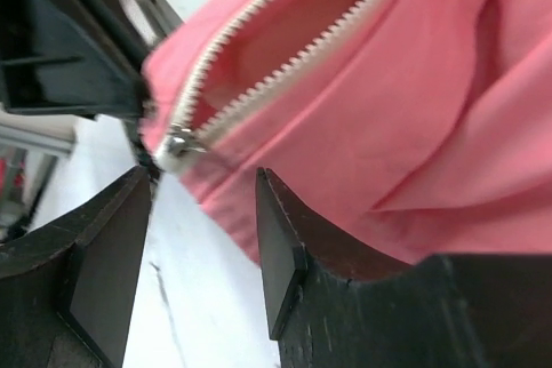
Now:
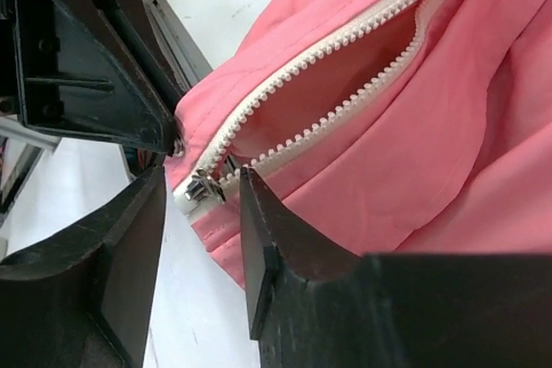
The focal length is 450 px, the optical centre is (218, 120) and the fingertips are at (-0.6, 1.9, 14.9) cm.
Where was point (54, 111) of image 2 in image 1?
[33, 93]
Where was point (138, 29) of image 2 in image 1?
[106, 0]
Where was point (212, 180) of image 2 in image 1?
[188, 133]
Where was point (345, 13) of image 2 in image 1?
out of view
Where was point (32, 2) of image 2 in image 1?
out of view
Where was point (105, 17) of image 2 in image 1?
out of view
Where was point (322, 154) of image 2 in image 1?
[297, 98]
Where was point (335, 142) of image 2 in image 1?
[309, 83]
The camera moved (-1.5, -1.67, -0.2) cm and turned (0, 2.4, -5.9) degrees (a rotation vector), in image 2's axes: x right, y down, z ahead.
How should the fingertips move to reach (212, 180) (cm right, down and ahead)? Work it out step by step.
Same point in image 1: (188, 133)
Lens distortion: small
Corrected for the turn = (188, 133) rotated by (0, -2.4, 5.9) degrees = (168, 129)
Parallax in y = 129 - 180 = -51 px
Pixels from centre = 129 - 120 = 9 px
Depth = (focal length * move down - pixels from centre * move ahead) / parallax = (450 * (-1.67) - 9 * (-0.2)) / (-51) = (-751.5 - (-1.8)) / (-51) = -749.7 / (-51) = 14.7 cm
Right of the camera = (x - centre x) * depth / focal length = (212 - 218) * 14.7 / 450 = -0.2 cm
Down from the camera = (y - centre y) * depth / focal length = (180 - 120) * 14.7 / 450 = 2.0 cm
Offset = (right, down, depth) - fingertips = (-0.2, 2.0, 14.7) - (-0.6, 1.9, 14.9) = (0.4, 0.1, -0.2) cm
Between the fingers? yes
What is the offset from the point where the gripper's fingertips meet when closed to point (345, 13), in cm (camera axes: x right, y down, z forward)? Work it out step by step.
Same point in image 1: out of view, so can't triangulate
Estimated depth: about 15.8 cm
Right of the camera = (x - centre x) * depth / focal length = (345 - 218) * 15.8 / 450 = 4.5 cm
Down from the camera = (y - centre y) * depth / focal length = (13 - 120) * 15.8 / 450 = -3.8 cm
Offset = (right, down, depth) - fingertips = (4.5, -3.8, 15.8) - (-0.6, 1.9, 14.9) = (5.1, -5.7, 0.9) cm
Between the fingers? no
